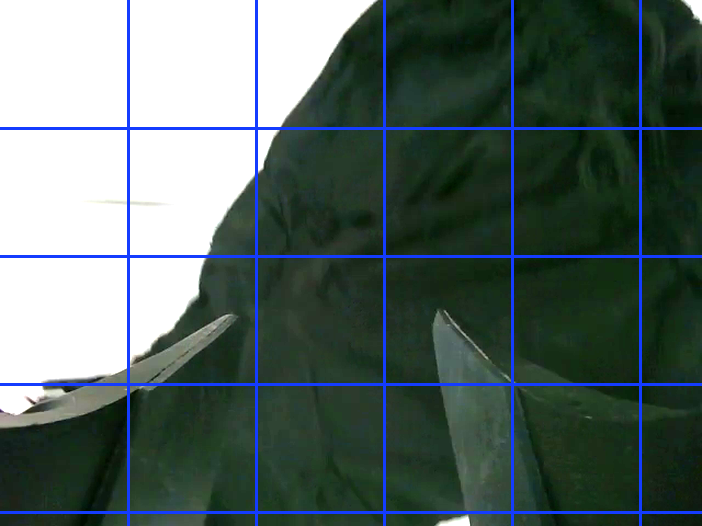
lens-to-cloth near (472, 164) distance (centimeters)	24.2
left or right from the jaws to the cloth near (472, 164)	right
